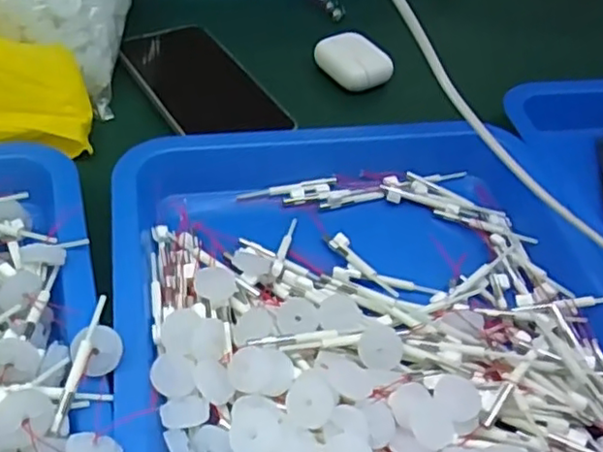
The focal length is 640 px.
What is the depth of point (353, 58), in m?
0.487
